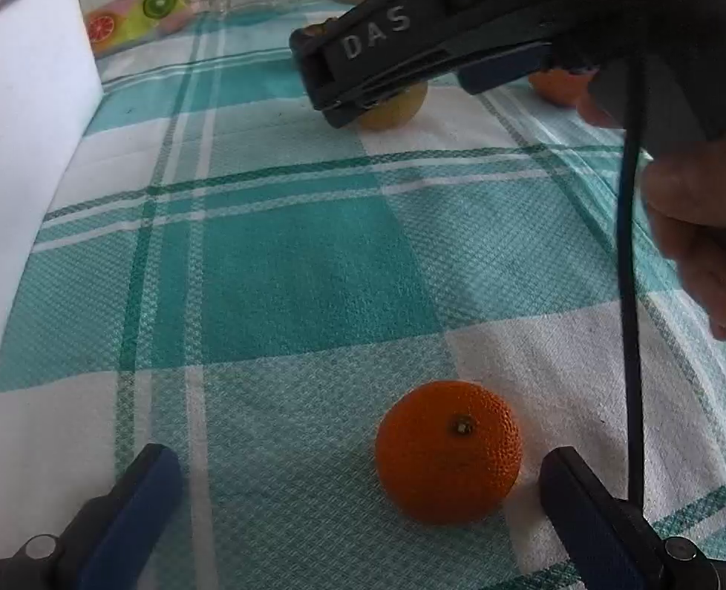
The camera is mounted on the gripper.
**Question:** What's the distance to point [1, 260] from the camera position? Reply in plain English.
**Answer:** The depth of point [1, 260] is 5.5 inches.

**Question:** Is it point [462, 497] or point [146, 244] that's farther from the camera? Reply in plain English.
**Answer:** Between point [462, 497] and point [146, 244], the greater distance from the camera belongs to point [146, 244].

**Question:** What is the Euclidean distance between point [1, 260] and point [462, 497]? Reply in plain English.
**Answer:** The estimated distance from point [462, 497] to point [1, 260] is 7.2 inches.

**Question:** I'd like the distance from the camera to point [558, 177]. Reply in plain English.
**Answer:** From where the picture was taken, point [558, 177] is about 7.7 inches away.

**Question:** Range to point [661, 236]? Reply in plain English.
**Answer:** From the lens, point [661, 236] is about 4.1 inches away.

**Question:** Which is at a greater distance from the camera, point [600, 113] or point [481, 39]? Reply in plain English.
**Answer:** Between point [481, 39] and point [600, 113], the one that lies farther from the camera is point [600, 113].

